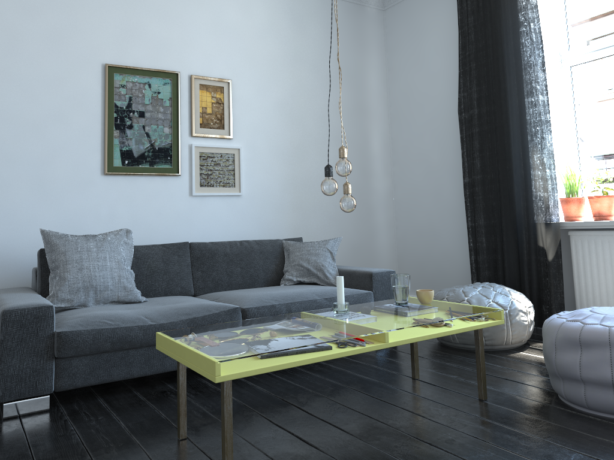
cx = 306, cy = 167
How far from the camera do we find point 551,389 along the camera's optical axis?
2485 mm

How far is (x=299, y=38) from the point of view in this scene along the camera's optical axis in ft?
15.9

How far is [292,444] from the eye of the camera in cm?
196

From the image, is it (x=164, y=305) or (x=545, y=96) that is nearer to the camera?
(x=164, y=305)

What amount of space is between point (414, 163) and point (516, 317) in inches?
80.3

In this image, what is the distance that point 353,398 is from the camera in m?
2.45

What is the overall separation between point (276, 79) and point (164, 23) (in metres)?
1.05

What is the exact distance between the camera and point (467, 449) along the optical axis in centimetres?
187

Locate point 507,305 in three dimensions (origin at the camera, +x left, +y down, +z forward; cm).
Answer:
(-123, 85, 324)

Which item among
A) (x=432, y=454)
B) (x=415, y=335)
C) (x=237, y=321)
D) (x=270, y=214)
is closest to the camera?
(x=432, y=454)

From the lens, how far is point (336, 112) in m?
4.97

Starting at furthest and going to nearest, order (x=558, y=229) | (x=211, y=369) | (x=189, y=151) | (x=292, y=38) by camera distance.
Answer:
(x=292, y=38) → (x=189, y=151) → (x=558, y=229) → (x=211, y=369)

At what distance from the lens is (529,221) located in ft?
12.6

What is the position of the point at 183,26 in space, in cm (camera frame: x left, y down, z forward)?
(99, -113, 422)

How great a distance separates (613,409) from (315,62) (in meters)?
3.59

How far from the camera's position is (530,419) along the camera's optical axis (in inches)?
83.8

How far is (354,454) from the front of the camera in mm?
1858

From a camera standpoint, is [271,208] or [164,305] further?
[271,208]

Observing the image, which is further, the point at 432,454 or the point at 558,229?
the point at 558,229

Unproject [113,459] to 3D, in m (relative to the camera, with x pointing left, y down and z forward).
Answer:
(0.69, 1.04, 1.88)

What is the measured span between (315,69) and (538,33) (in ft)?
6.29

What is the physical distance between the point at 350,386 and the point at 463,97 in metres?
2.64

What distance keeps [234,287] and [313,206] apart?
1243mm
